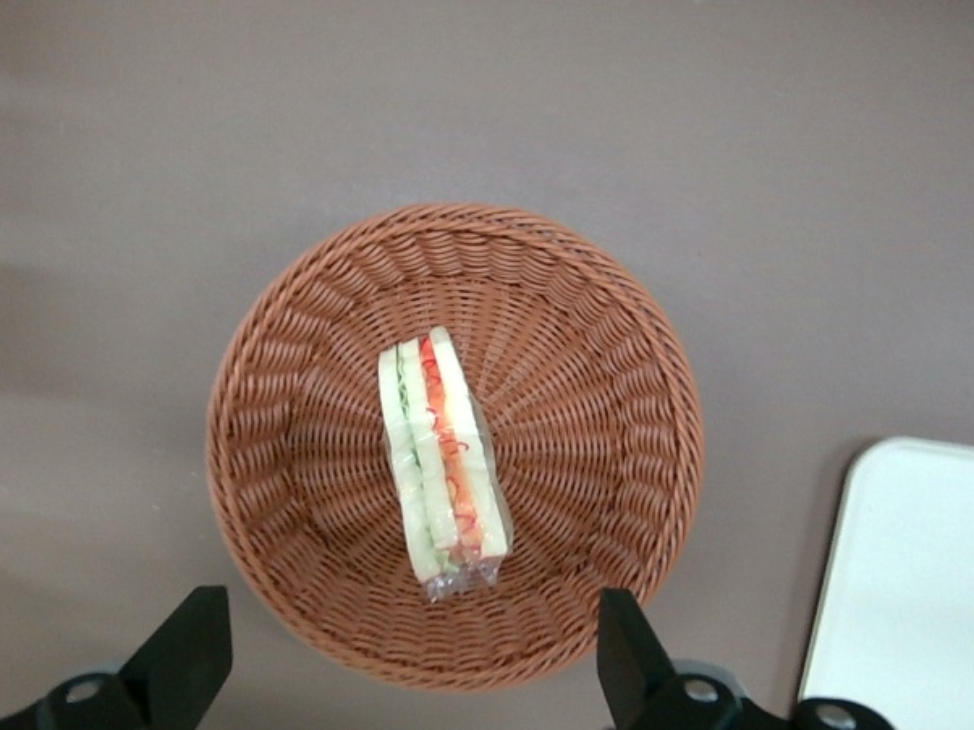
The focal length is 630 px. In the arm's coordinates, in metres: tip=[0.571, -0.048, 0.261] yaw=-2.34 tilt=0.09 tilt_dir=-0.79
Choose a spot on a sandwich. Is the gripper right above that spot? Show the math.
Sandwich: at (442, 462)
Spot straight below the gripper: (439, 479)
Gap right in the picture ≈ 0.002 m
Gap up in the picture ≈ 0.007 m
Picture right, in the arm's axes = (cos(yaw), sin(yaw)) = (cos(-2.34), sin(-2.34)) = (-0.696, -0.718)
Picture up, in the arm's axes = (-sin(yaw), cos(yaw)) = (0.718, -0.696)
Move = gap right × picture right + gap up × picture up = 0.002 × (-0.696, -0.718) + 0.007 × (0.718, -0.696) = (0.004, -0.006) m
New position = tip + move = (0.571, -0.048) + (0.004, -0.006) = (0.575, -0.054) m
Length of the move = √(0.004² + (-0.006)²) = 0.007 m
Lined up (within 0.02 m)? 0.007 < 0.02, so yes
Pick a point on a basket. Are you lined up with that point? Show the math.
Basket: at (623, 381)
Spot straight below the gripper: (439, 479)
Gap right in the picture ≈ 0.115 m
Gap up in the picture ≈ 0.043 m
Picture right, in the arm's axes = (cos(yaw), sin(yaw)) = (cos(-2.34), sin(-2.34)) = (-0.696, -0.718)
Picture up, in the arm's axes = (-sin(yaw), cos(yaw)) = (0.718, -0.696)
Move = gap right × picture right + gap up × picture up = 0.115 × (-0.696, -0.718) + 0.043 × (0.718, -0.696) = (-0.049, -0.112) m
New position = tip + move = (0.571, -0.048) + (-0.049, -0.112) = (0.522, -0.160) m
Length of the move = √((-0.049)² + (-0.112)²) = 0.122 m
Lined up (within 0.02 m)? 0.122 ≥ 0.02, so no
